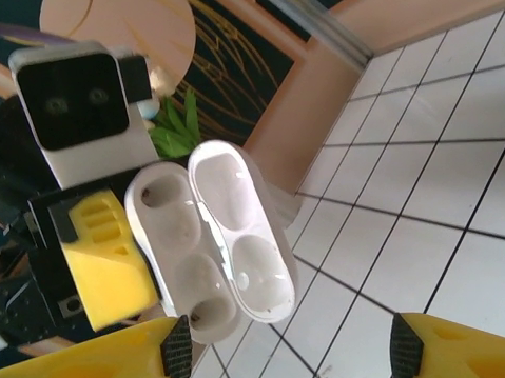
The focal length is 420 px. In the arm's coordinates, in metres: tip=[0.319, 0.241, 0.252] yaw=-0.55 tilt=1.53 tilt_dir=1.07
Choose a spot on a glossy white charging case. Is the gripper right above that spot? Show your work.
Glossy white charging case: at (208, 242)
Where the gripper would land: below the picture
Offset right in the picture ≈ -0.029 m
Offset up in the picture ≈ 0.050 m
Picture right, in the arm's axes = (cos(yaw), sin(yaw)) = (cos(-0.55), sin(-0.55)) = (0.853, -0.523)
Picture up, in the arm's axes = (-sin(yaw), cos(yaw)) = (0.523, 0.853)
Move = offset right × picture right + offset up × picture up = -0.029 × (0.853, -0.523) + 0.050 × (0.523, 0.853) = (0.001, 0.058) m
New position = tip + move = (0.319, 0.241) + (0.001, 0.058) = (0.320, 0.299) m
Distance to move = √(0.001² + 0.058²) = 0.058 m
Lined up (within 0.02 m)? 0.058 ≥ 0.02, so no
